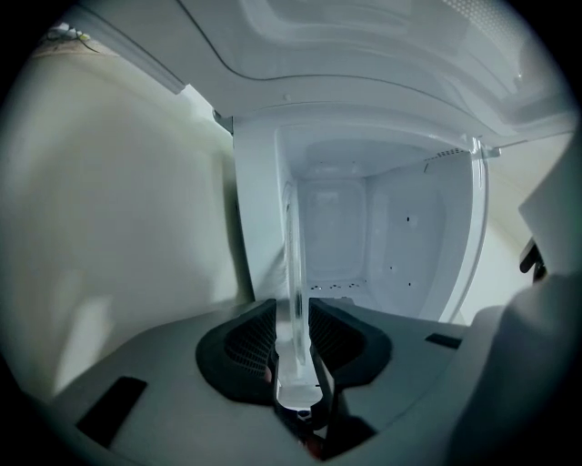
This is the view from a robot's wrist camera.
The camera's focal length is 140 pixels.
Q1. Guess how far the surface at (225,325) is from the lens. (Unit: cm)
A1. approx. 5.9 centimeters

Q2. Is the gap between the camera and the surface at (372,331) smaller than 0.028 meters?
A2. no

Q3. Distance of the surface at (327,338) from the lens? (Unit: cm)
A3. approx. 7.1 centimeters

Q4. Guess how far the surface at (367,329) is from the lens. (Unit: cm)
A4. approx. 5.0 centimeters

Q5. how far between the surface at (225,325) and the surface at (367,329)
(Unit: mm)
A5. approx. 70 millimeters

